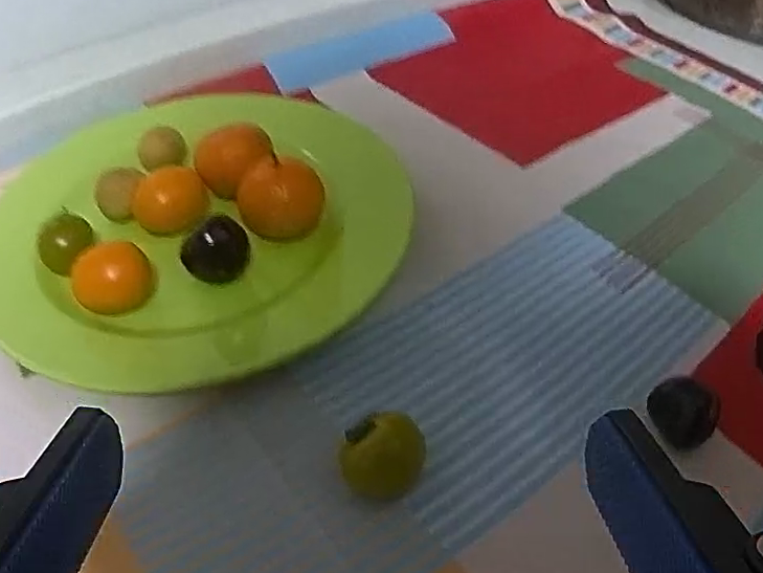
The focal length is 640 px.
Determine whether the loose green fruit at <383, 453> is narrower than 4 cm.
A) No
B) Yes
B
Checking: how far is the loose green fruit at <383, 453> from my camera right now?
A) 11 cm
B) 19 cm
B
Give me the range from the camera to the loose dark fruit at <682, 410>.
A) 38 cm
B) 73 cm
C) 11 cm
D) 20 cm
D
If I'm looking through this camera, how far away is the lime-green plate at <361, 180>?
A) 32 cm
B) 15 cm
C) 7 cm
A
